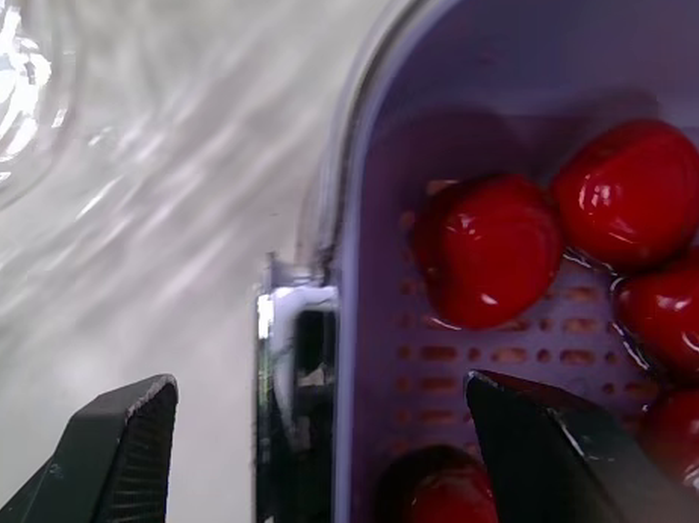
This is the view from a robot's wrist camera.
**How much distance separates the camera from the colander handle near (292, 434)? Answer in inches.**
3.2 in

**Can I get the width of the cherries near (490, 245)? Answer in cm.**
2.9 cm

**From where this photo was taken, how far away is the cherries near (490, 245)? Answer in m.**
0.122 m

